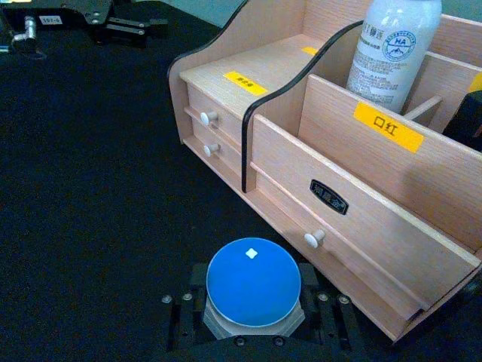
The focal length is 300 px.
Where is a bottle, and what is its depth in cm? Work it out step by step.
Location: (399, 29)
Edges: (361, 31), (423, 58)
Apparent span = √((423 − 361)² + (58 − 31)²) = 68 px
Actual span ≈ 4.4 cm
Depth = focal length × actual span ÷ apparent span = 300 × 4.4 ÷ 68 = 19.4 cm
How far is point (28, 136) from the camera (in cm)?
35.1
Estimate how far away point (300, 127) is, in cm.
26.9
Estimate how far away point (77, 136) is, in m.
0.35
